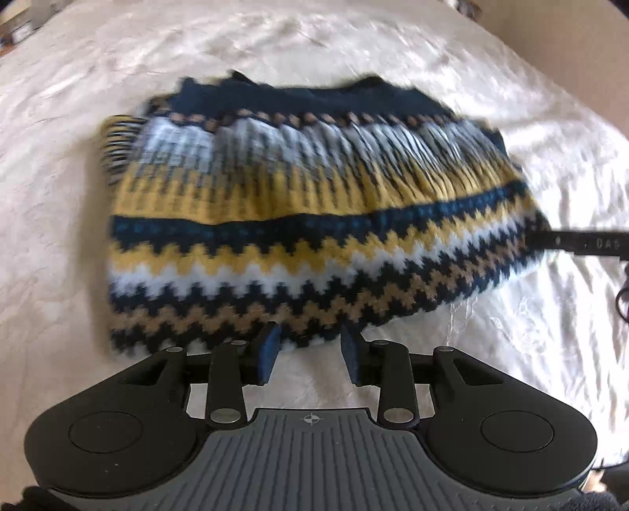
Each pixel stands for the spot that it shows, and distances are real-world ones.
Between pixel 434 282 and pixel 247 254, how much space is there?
12.3 centimetres

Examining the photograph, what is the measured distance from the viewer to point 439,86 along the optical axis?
1.149ft

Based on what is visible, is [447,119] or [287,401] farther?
[447,119]

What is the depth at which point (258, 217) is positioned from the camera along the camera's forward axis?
18.7 centimetres

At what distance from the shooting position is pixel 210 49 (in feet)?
1.037

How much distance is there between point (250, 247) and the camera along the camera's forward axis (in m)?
0.178

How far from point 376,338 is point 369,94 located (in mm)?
259

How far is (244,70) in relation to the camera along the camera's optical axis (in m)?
0.286

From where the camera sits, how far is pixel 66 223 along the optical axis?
164 millimetres

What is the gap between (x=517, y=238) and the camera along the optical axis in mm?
222

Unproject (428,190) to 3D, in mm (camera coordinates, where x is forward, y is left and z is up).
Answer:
(215, -93, 56)

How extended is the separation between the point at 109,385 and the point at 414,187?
224 millimetres

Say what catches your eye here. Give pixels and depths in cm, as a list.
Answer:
- white bedspread (274, 47): 33.2 cm
- knitted sweater (298, 219): 18.4 cm

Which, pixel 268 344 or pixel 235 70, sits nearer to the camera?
pixel 268 344

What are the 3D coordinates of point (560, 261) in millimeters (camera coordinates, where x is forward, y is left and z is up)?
(228, -268, 0)

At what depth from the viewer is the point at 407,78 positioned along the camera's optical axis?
33.7 centimetres

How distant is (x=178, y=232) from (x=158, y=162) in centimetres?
6.1
